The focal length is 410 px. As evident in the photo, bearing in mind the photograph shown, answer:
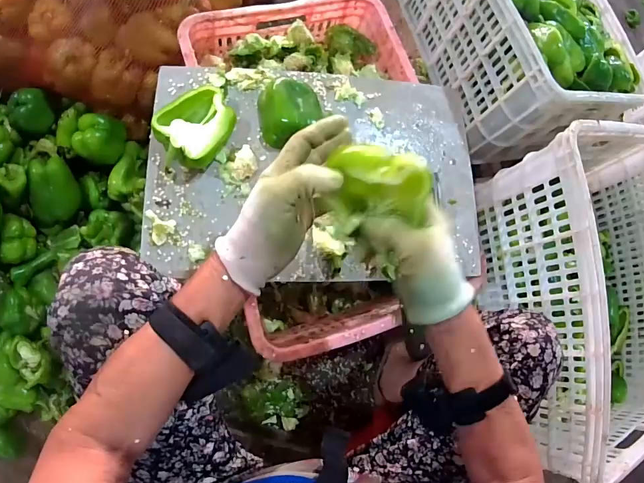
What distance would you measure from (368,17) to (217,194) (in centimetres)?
41.8

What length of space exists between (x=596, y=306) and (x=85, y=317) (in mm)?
550

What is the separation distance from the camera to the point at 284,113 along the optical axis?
496 millimetres

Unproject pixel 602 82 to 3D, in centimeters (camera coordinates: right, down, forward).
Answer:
(47.3, -23.3, 51.5)

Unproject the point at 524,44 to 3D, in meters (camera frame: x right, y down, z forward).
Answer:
(0.296, -0.260, 0.476)

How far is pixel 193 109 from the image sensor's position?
48.8 centimetres

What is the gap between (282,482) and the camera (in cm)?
36.6

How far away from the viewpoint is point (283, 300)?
26.03 inches

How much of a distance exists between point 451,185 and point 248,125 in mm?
301

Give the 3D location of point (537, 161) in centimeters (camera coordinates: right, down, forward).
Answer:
(30.9, -10.2, 51.5)

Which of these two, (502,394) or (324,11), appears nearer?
(502,394)

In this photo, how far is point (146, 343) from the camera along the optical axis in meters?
0.29

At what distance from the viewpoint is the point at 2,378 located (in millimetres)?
515

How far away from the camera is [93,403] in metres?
0.26

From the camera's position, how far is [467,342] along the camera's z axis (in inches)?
12.67

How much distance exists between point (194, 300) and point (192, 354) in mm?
43

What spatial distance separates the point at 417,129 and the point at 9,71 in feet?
2.38

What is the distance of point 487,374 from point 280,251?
0.21 m

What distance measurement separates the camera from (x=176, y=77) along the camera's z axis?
1.665 feet
